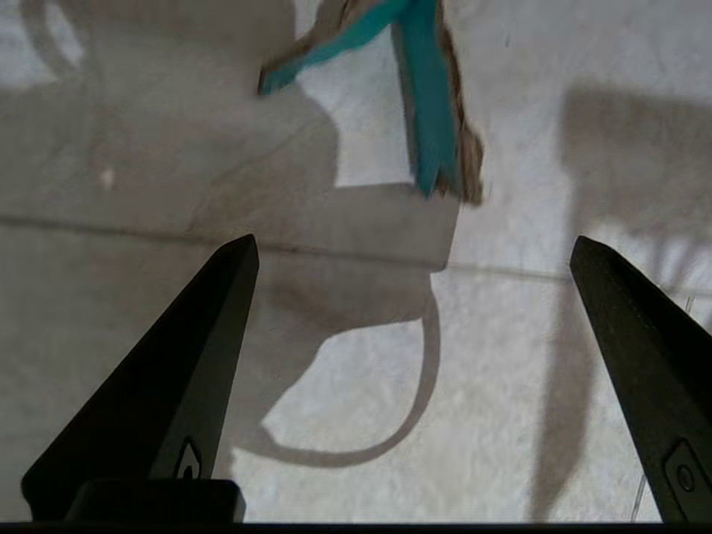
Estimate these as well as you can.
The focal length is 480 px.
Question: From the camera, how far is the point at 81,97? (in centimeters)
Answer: 15.3

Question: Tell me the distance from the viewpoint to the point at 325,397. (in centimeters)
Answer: 19.9

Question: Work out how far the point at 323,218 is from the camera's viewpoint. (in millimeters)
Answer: 186

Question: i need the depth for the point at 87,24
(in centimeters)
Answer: 15.0

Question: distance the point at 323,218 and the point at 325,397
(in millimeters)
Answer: 74

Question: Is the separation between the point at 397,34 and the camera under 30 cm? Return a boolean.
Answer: True

